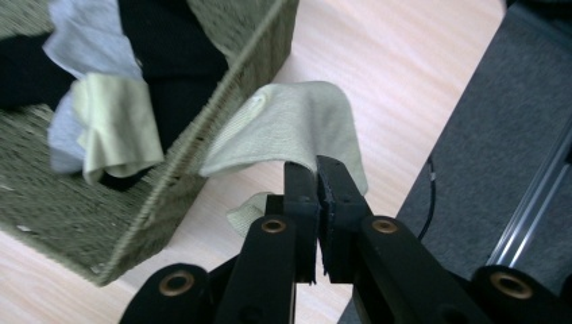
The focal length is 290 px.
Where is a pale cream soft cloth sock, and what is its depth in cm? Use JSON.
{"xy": [118, 139], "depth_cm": 25.1}
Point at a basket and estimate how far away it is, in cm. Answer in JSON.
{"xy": [97, 227], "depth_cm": 26.3}
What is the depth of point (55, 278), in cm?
30.6
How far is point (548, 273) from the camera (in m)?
0.990
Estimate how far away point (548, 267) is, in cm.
99.1
